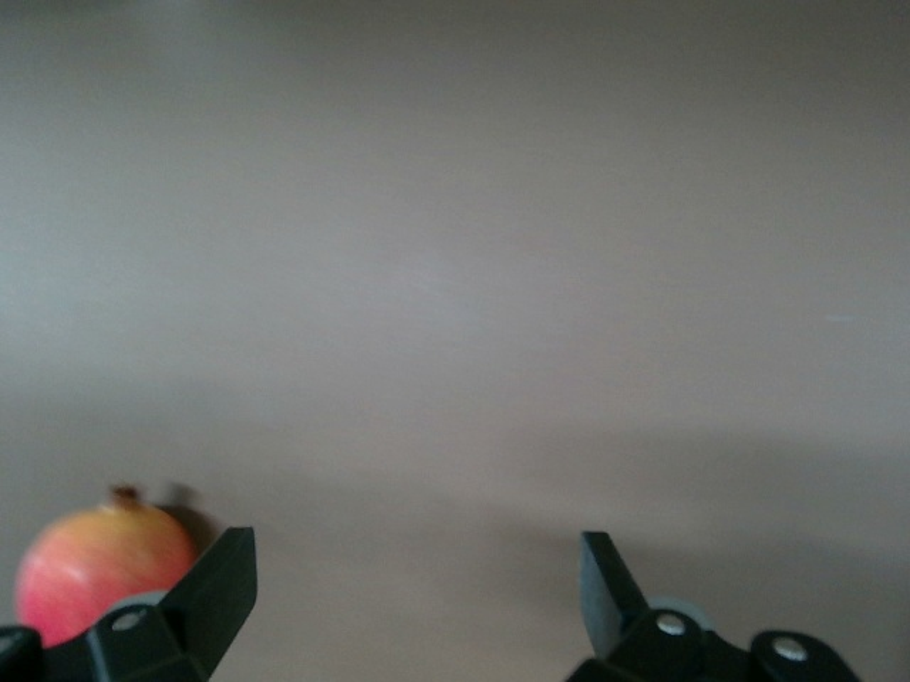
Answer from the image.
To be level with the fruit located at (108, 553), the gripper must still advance 0.103 meters.
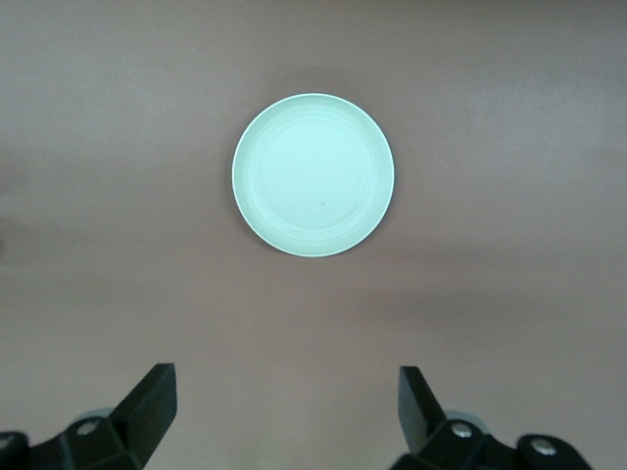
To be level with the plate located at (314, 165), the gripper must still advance 0.396 meters.
